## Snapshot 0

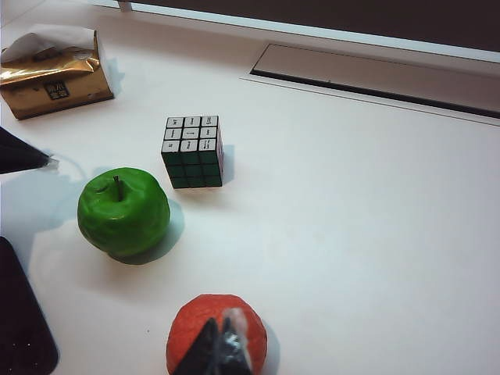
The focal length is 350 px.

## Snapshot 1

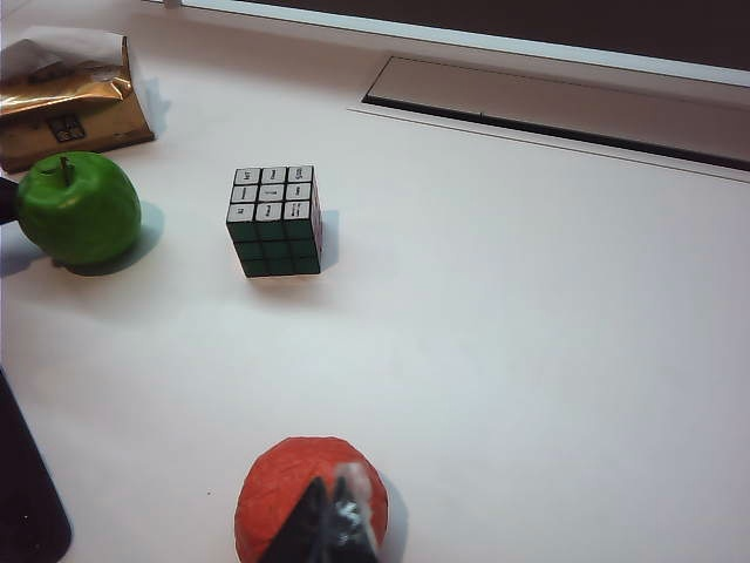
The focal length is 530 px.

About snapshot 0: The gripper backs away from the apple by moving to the right.
